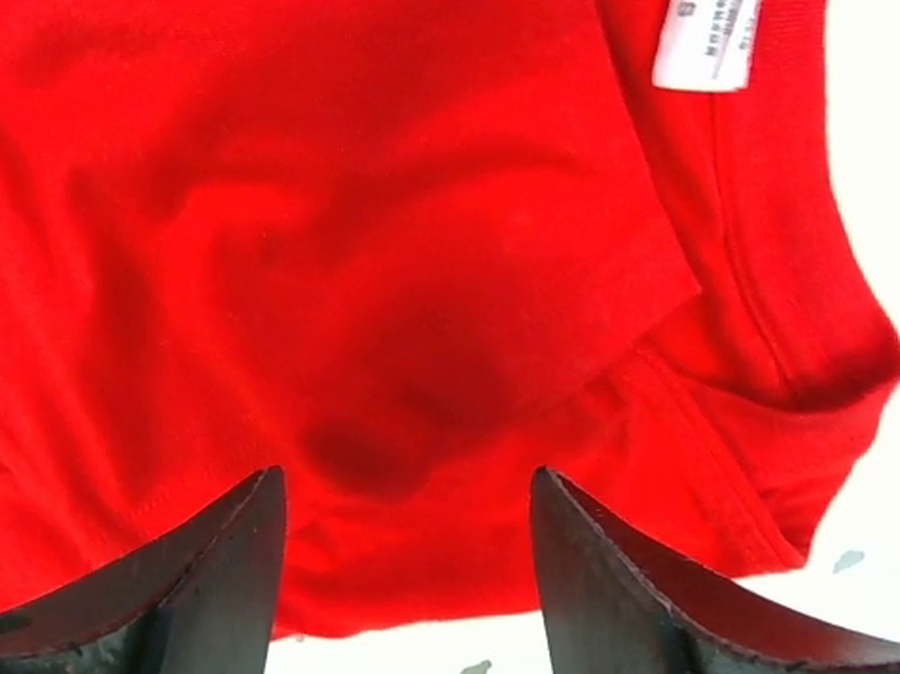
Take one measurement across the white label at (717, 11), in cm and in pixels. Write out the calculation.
Actual size: about 1.4 cm
Endpoints: (672, 4), (754, 17)
Size in pixels = sqrt((754 - 672)^2 + (17 - 4)^2) = 83 px
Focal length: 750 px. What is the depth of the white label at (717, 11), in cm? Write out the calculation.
Distance from the camera = focal length * actual size / size in pixels = 750 * 1.4 / 83 = 12.7 cm
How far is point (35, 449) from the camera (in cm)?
17.1
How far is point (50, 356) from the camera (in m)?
0.162
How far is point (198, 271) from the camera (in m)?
0.155
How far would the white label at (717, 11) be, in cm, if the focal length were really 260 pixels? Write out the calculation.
Distance from the camera = focal length * actual size / size in pixels = 260 * 1.4 / 83 = 4.4 cm
